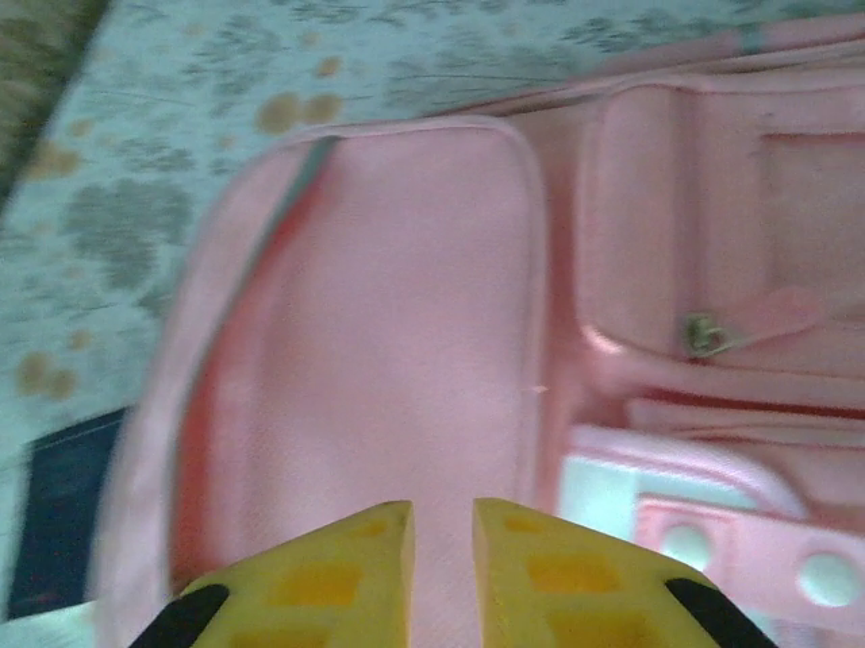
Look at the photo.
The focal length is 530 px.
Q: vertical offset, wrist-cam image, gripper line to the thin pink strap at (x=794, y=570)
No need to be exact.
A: down by 46 millimetres
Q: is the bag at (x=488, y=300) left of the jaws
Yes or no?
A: no
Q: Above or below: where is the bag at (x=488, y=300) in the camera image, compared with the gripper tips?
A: above
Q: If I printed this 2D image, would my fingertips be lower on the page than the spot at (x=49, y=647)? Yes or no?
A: no
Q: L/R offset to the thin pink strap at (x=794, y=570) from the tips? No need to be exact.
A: right by 94 millimetres
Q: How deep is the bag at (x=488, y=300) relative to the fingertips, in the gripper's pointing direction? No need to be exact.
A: roughly 110 millimetres
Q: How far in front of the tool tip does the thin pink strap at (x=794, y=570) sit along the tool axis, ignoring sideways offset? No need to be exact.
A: roughly 28 millimetres
